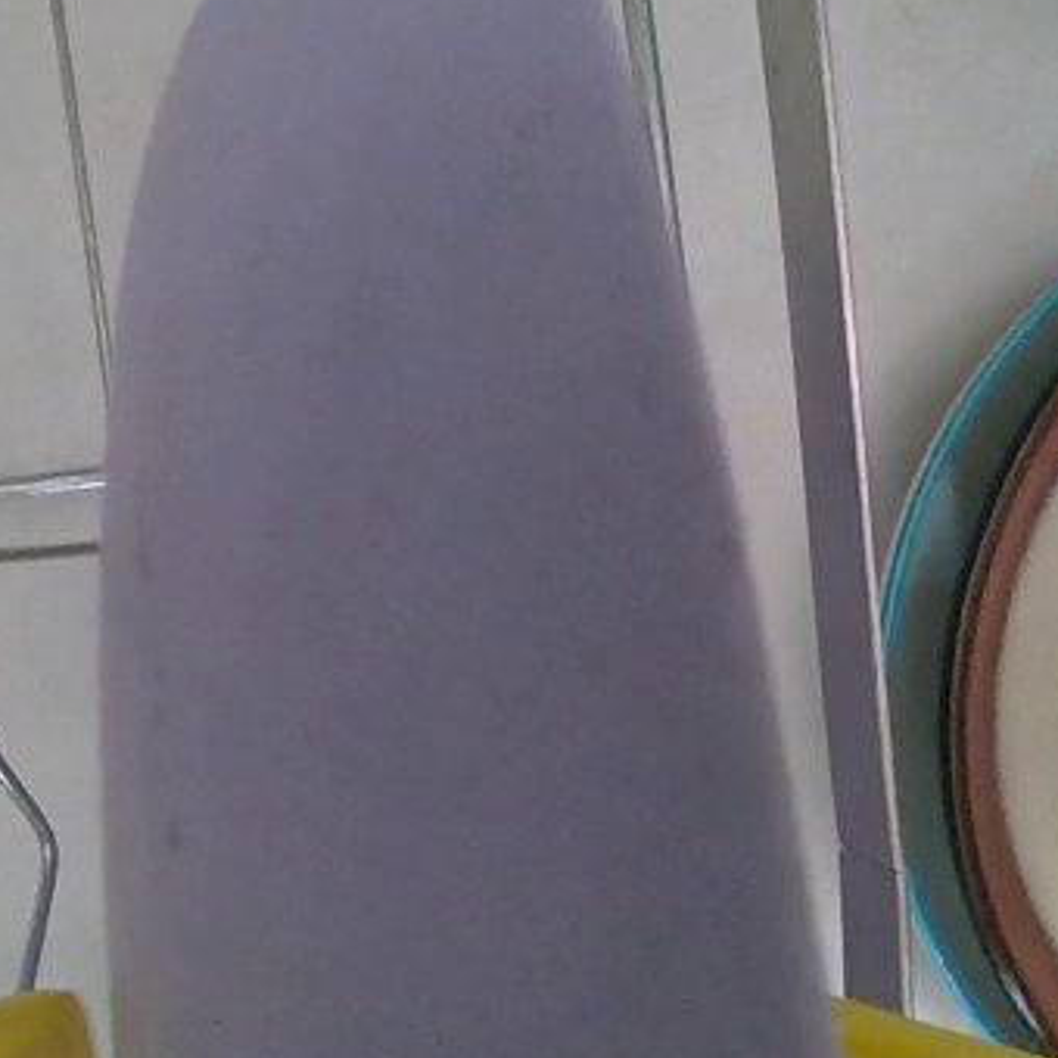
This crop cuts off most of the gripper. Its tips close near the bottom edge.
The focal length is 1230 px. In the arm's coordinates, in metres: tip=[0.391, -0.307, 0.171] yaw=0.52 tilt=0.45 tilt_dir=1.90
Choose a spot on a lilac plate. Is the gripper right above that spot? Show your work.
Lilac plate: pixel (449, 723)
Where the gripper would land: (405, 1051)
Offset right in the picture ≈ -0.001 m
Offset up in the picture ≈ 0.028 m
Picture right, in the arm's axes = (cos(yaw), sin(yaw)) = (cos(0.52), sin(0.52)) = (0.868, 0.497)
Picture up, in the arm's axes = (-sin(yaw), cos(yaw)) = (-0.497, 0.868)
Move = offset right · picture right + offset up · picture up = -0.001 · (0.868, 0.497) + 0.028 · (-0.497, 0.868) = (-0.015, 0.024) m
Target = tip + move = (0.391, -0.307) + (-0.015, 0.024) = (0.376, -0.283) m
Distance to move = √((-0.015)² + 0.024²) = 0.028 m
Lined up (within 0.02 m)? 0.028 ≥ 0.02, so no
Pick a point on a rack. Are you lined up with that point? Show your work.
Rack: pixel (810, 315)
Where the gripper would land: (405, 1051)
Offset right in the picture ≈ 0.094 m
Offset up in the picture ≈ 0.088 m
Picture right, in the arm's axes = (cos(yaw), sin(yaw)) = (cos(0.52), sin(0.52)) = (0.868, 0.497)
Picture up, in the arm's axes = (-sin(yaw), cos(yaw)) = (-0.497, 0.868)
Move = offset right · picture right + offset up · picture up = 0.094 · (0.868, 0.497) + 0.088 · (-0.497, 0.868) = (0.038, 0.123) m
Target = tip + move = (0.391, -0.307) + (0.038, 0.123) = (0.429, -0.184) m
Distance to move = √(0.038² + 0.123²) = 0.129 m
Lined up (within 0.02 m)? 0.129 ≥ 0.02, so no
